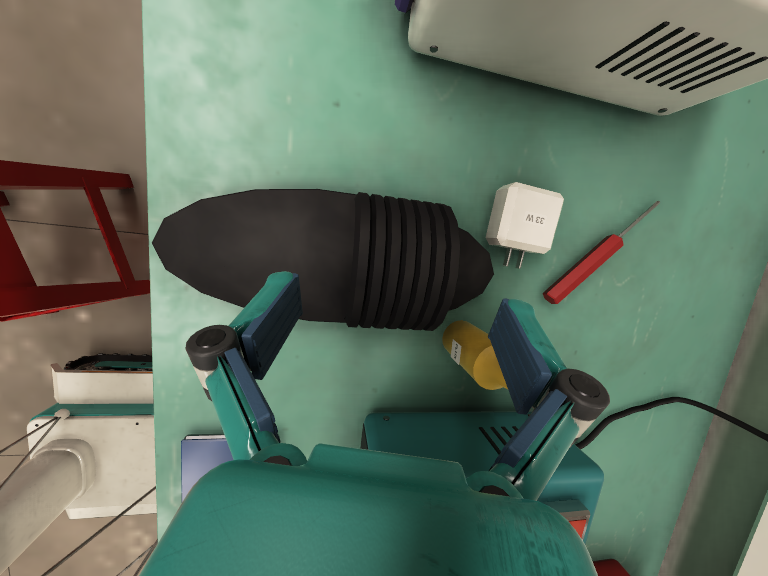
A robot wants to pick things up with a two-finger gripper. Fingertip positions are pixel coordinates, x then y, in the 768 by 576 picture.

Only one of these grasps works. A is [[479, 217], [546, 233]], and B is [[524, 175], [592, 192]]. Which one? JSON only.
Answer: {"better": "A", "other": "misses"}

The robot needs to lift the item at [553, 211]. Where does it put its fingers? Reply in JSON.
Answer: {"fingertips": [[515, 262], [516, 174]]}

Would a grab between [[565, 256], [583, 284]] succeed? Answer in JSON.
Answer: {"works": true}

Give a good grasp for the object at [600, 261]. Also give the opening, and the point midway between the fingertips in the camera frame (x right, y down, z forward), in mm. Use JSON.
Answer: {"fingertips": [[568, 254], [585, 282]], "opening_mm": 36, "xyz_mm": [185, -19, 261]}

